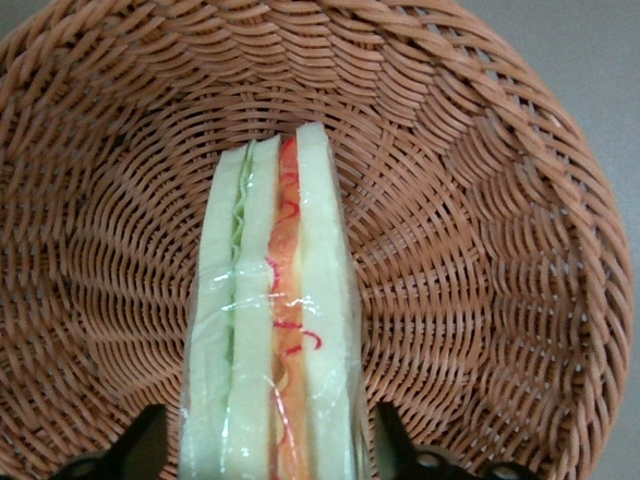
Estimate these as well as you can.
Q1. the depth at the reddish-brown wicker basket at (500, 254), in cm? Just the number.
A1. 18.3

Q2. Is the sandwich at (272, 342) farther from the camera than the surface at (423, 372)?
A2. No.

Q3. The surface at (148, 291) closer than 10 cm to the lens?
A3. No.

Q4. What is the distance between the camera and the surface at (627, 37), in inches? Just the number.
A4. 7.0

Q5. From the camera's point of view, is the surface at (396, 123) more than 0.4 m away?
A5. No.

